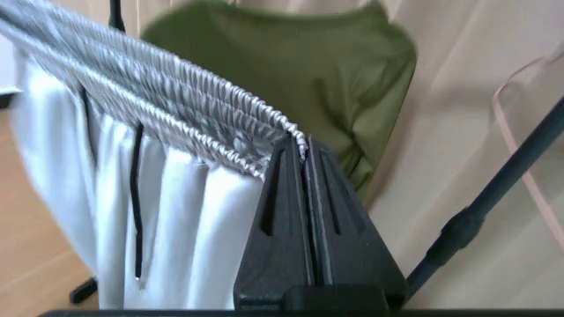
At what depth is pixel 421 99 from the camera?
0.49 meters

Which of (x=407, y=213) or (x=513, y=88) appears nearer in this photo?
(x=513, y=88)

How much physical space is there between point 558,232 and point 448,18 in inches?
16.62

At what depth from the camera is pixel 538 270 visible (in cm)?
54.9

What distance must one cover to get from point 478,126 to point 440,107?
6.8 cm

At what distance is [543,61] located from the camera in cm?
39.6

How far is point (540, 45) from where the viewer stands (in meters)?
0.39

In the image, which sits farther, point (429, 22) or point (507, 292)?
point (507, 292)

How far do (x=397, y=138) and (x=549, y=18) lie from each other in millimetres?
264

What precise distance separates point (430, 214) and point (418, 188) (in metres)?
0.07

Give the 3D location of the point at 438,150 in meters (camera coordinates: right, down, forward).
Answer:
(0.296, -0.013, 0.525)

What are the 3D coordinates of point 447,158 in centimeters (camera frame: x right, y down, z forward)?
(31.2, 0.4, 52.5)

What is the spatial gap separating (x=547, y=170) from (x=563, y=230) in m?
0.12

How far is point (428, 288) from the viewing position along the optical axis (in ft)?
2.33

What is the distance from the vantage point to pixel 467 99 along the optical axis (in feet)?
1.51

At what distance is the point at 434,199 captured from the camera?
58.0 centimetres

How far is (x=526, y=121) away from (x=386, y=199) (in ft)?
0.93

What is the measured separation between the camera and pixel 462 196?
1.796 ft

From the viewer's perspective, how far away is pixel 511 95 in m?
0.43

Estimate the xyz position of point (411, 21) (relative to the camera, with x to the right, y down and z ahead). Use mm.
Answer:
(207, -210, 442)

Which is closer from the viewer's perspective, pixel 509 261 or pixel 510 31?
pixel 510 31
